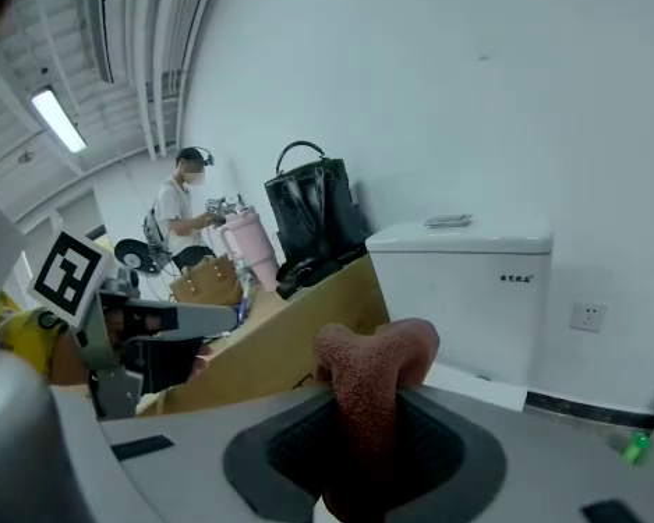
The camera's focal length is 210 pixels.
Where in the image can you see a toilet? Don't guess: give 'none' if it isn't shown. column 462, row 293
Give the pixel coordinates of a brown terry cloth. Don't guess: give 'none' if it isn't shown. column 374, row 367
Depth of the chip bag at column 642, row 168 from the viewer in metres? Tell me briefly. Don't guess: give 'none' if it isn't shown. none
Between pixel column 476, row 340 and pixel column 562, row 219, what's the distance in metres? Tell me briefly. About 0.322 meters apart.
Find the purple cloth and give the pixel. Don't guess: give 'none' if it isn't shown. none
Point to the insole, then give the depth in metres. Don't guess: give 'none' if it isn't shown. none
